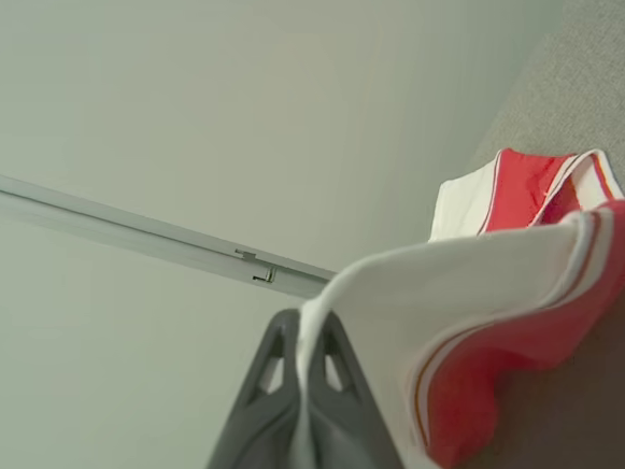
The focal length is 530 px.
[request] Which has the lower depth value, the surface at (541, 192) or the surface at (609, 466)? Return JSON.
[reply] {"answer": "surface at (609, 466)"}
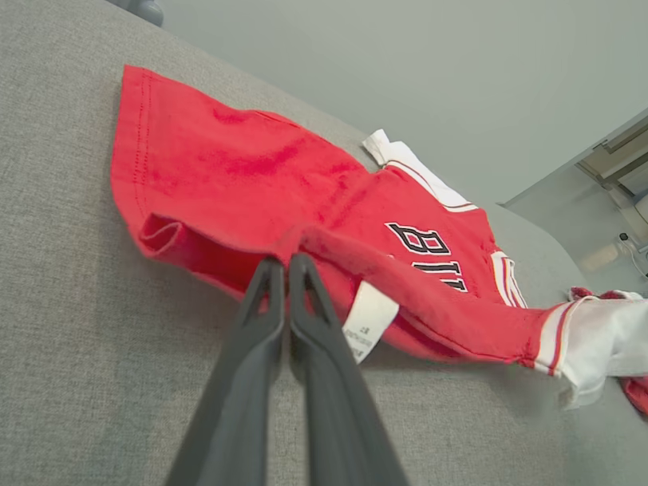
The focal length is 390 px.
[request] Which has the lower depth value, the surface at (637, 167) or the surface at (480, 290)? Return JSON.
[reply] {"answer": "surface at (480, 290)"}
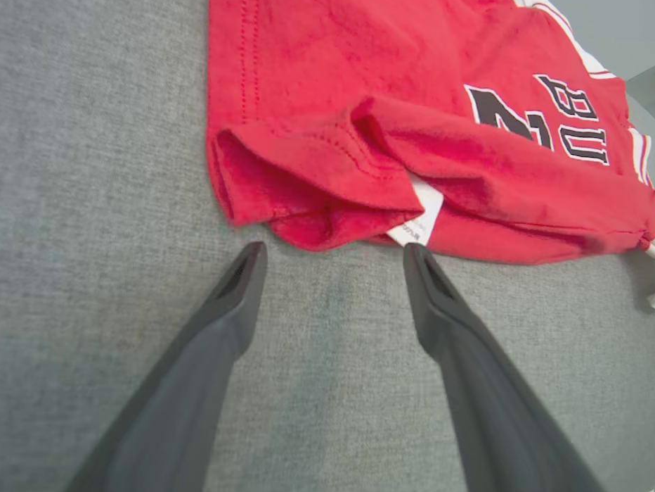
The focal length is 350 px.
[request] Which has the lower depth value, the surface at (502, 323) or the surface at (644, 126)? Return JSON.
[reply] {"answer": "surface at (502, 323)"}
